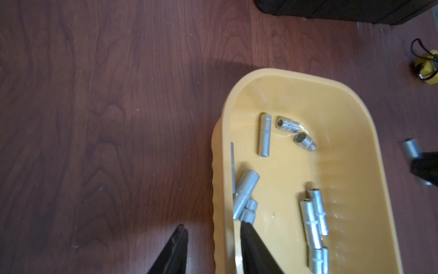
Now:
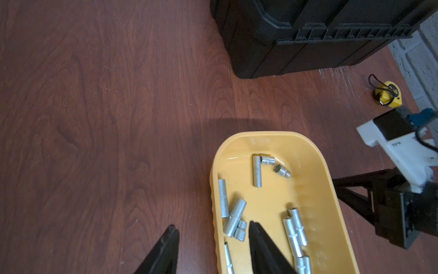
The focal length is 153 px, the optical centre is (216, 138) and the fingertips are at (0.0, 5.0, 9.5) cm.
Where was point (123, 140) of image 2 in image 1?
[84, 68]
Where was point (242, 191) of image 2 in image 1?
[252, 162]
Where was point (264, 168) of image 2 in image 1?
[281, 135]
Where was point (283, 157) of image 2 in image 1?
[308, 123]
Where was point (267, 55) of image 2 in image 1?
out of view
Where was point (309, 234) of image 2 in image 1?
[330, 222]
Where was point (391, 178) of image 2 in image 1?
out of view
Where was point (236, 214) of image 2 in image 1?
[245, 191]
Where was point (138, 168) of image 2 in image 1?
[106, 114]
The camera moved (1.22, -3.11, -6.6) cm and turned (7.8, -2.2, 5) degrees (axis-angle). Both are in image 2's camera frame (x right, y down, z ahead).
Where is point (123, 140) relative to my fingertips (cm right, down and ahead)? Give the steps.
Same point in image 1: (84, 68)
Lens distortion: small, but non-square pixels can throw off triangulation
Depth by eye ≈ 21.5 cm
Right of the camera = (x - centre x) · depth / focal length = (123 - 216) · 21.5 / 153 = -13.1 cm
Down from the camera = (y - centre y) · depth / focal length = (140 - 138) · 21.5 / 153 = 0.3 cm
From the fingertips = (right, down, depth) - fingertips = (-13.1, 0.3, 21.5) - (0.0, 5.0, 9.5) = (-13.1, -4.7, 12.0) cm
Between the fingers? no
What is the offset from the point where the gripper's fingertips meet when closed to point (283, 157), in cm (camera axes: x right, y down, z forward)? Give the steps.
Same point in image 1: (308, 123)
Lens distortion: small
Without the rotation = (308, 123) rotated by (-7.8, 2.2, -5) degrees = (315, 135)
Shift in x = 315 - 283 = 32 px
Pixels from centre = 315 - 216 = 99 px
Depth = (focal length · move right - pixels from centre · move ahead) / shift = (153 · 1.22 - 99 · (-6.6)) / 32 = (186.66 - (-653.4)) / 32 = 840.06 / 32 = 26.3 cm
Right of the camera ≈ 11.4 cm
Down from the camera ≈ 3.0 cm
From the fingertips = (right, down, depth) - fingertips = (11.4, 3.0, 26.3) - (0.0, 5.0, 9.5) = (11.4, -2.0, 16.8) cm
Between the fingers? no
